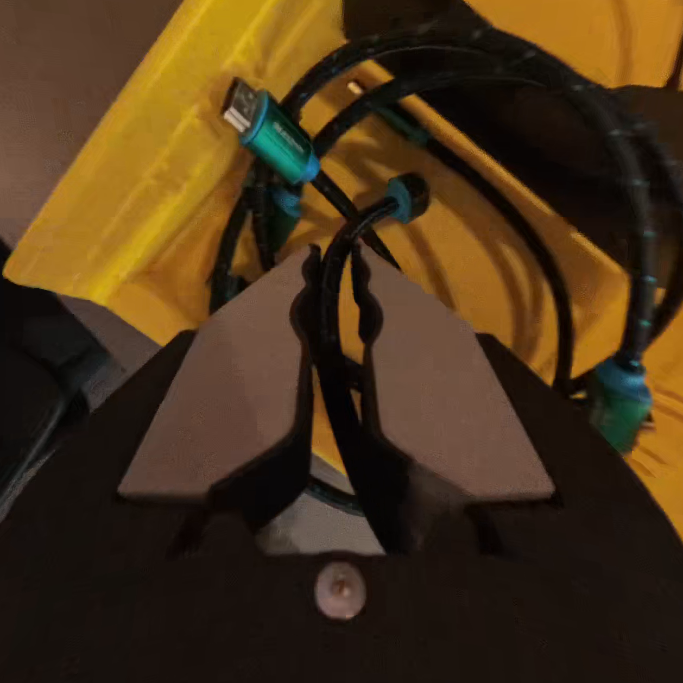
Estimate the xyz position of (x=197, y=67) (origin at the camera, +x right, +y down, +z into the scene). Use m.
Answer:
(-0.040, -0.078, 0.115)

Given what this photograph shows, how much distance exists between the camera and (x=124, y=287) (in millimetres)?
167

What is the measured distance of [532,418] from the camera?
0.078 m

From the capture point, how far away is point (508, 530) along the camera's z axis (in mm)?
63

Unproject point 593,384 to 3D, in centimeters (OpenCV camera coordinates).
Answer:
(7.7, 1.2, 13.6)

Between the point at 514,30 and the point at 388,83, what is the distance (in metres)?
0.110

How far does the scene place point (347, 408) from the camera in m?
0.116

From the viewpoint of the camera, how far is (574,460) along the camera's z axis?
72mm

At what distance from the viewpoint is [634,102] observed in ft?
0.587

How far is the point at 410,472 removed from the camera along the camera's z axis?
0.234ft

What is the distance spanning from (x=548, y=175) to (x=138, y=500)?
0.194 meters

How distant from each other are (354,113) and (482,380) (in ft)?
0.333

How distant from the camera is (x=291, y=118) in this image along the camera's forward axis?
13.4 centimetres

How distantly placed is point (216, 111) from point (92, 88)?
10.4 cm
